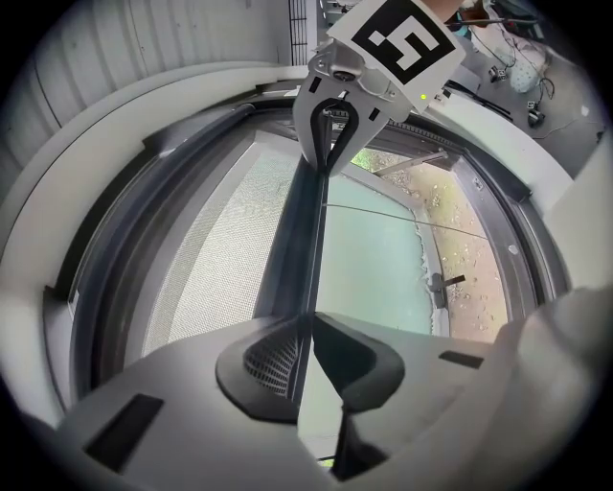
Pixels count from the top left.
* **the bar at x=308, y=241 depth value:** 13.5 centimetres
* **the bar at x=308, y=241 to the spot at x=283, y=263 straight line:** 3.1 centimetres
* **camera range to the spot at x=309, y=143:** 14.5 centimetres
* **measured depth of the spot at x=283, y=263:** 12.3 centimetres
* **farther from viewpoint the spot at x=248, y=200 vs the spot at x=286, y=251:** The spot at x=248, y=200
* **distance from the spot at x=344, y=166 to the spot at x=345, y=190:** 34.2 centimetres
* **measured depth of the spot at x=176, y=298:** 20.1 centimetres
